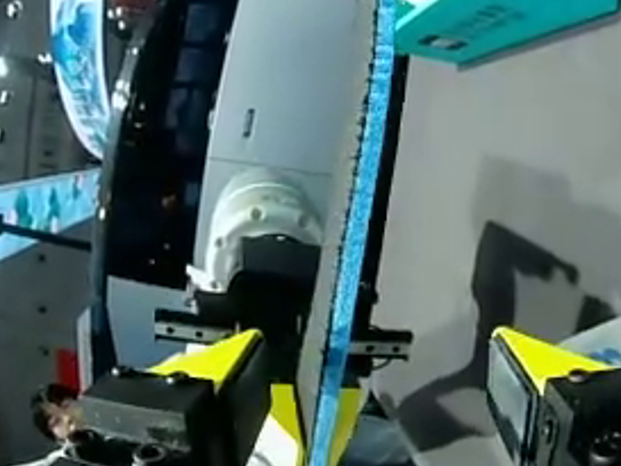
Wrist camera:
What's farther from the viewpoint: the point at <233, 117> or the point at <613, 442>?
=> The farther one is the point at <233, 117>.
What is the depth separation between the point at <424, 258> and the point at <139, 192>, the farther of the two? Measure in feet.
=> Approximately 6.1 feet.
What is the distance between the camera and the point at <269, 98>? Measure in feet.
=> That's 8.2 feet.
